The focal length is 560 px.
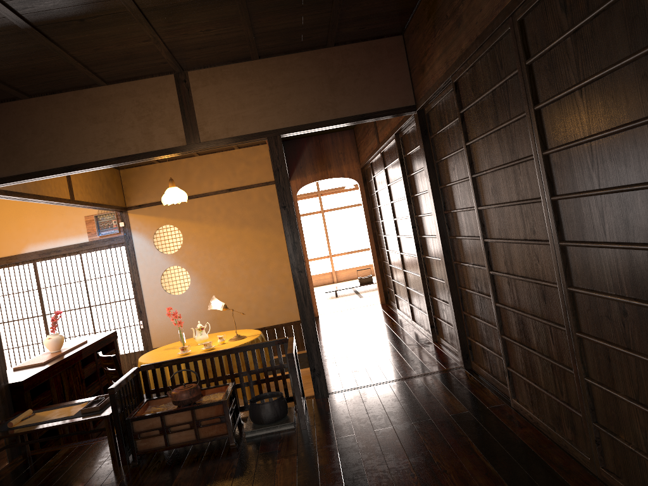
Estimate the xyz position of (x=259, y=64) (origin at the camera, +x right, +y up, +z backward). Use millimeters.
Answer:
(-489, 1226, -4233)

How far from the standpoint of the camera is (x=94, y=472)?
3.54 metres

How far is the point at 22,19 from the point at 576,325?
305 centimetres

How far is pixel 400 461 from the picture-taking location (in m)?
2.89

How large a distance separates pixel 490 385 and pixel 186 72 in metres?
3.14

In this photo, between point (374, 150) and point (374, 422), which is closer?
point (374, 422)

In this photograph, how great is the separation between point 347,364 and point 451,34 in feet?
10.0

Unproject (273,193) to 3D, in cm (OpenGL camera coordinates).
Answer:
(-73, 47, -810)

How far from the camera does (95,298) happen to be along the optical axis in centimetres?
1088

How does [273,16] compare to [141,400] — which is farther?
[141,400]

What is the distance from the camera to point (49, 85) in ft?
13.1

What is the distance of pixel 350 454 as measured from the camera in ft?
10.2

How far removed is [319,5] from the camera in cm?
345

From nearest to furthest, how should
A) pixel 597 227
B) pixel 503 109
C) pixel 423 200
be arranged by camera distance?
1. pixel 597 227
2. pixel 503 109
3. pixel 423 200

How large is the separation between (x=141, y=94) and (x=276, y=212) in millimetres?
4044

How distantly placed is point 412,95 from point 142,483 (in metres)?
3.19

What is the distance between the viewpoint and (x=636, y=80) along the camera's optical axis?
1.68 m

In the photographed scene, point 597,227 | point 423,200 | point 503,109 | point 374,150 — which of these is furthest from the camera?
point 374,150

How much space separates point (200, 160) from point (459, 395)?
5506mm

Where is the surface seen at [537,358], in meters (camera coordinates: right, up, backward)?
(1.09, -0.67, -2.86)

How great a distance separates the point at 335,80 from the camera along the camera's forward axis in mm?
4258

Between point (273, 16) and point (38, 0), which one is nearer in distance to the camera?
point (38, 0)

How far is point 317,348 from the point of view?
422 centimetres
